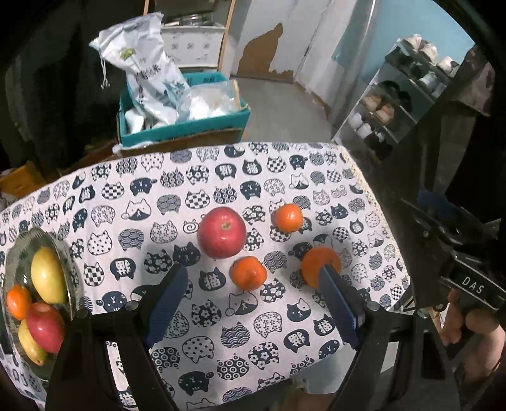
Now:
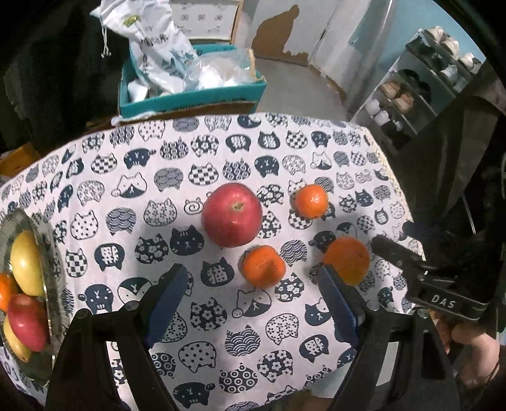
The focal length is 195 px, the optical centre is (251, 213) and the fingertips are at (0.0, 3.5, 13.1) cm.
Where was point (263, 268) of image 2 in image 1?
[248, 274]
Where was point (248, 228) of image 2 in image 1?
[236, 243]
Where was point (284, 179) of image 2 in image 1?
[265, 200]
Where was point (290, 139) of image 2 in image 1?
[270, 165]
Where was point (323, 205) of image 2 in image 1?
[299, 221]
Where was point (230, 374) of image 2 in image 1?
[225, 363]
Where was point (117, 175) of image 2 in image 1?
[125, 201]
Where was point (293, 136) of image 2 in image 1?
[273, 161]
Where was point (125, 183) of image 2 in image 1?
[132, 208]
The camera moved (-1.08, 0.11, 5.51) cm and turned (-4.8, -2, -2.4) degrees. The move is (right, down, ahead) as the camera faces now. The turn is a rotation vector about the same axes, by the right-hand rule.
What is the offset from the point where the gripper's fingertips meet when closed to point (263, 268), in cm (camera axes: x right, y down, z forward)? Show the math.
Same point in image 1: (248, 274)
Lens distortion: too large to triangulate
Estimated depth: about 19.3 cm
Right of the camera: about 1.2 cm
Down from the camera: about 5.6 cm
From the fingertips = (right, down, depth) - fingertips = (1.2, 5.6, 19.3) - (0.0, 3.5, 13.1) = (1.2, 2.1, 6.2) cm
Between the fingers? no
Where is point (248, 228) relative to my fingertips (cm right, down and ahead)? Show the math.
Same point in image 1: (236, 243)
Lens distortion: small
With the camera's turn undone = (236, 243) rotated by (4.8, 2, 2.4) degrees = (242, 226)
Disparity in x = 242 - 248 = -6 px, too small to triangulate
Estimated depth: about 19.8 cm
Right of the camera = (x - centre x) * depth / focal length = (248 - 251) * 19.8 / 195 = -0.3 cm
Down from the camera = (y - centre y) * depth / focal length = (228 - 213) * 19.8 / 195 = 1.5 cm
From the fingertips = (right, down, depth) - fingertips = (-0.3, 1.5, 19.8) - (0.0, 3.5, 13.1) = (-0.3, -2.0, 6.7) cm
Between the fingers? no
